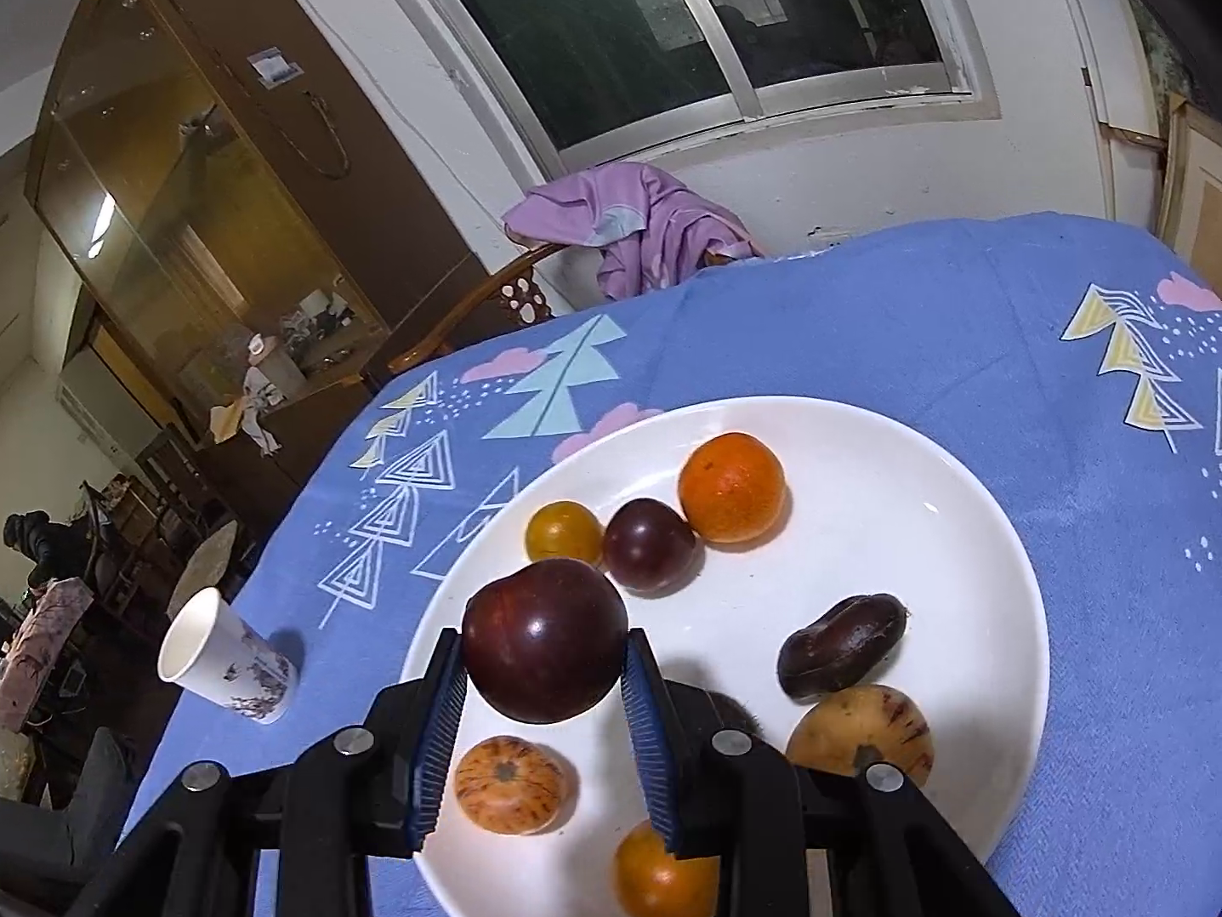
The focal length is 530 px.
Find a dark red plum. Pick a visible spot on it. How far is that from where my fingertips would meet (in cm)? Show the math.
Where the fingertips would meet: pixel (549, 655), depth ~ 12.9 cm
Dark red plum: pixel (544, 640), depth ~ 11.1 cm
Ahead = object depth - fingertip depth = 11.1 - 12.9 = -1.8 cm
Right of the fingertips ~ -0.1 cm
Down from the fingertips ~ -0.9 cm
Straight-line distance = sqrt(ahead**2 + right**2 + down**2) = sqrt((-1.8)**2 + (-0.1)**2 + (-0.9)**2) = 2.0 cm
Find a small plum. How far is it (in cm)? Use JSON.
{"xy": [649, 546], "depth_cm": 20.9}
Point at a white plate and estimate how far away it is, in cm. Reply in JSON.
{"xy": [959, 476], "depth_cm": 15.3}
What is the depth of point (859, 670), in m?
0.13
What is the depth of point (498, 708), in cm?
11.9
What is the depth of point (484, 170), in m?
1.11
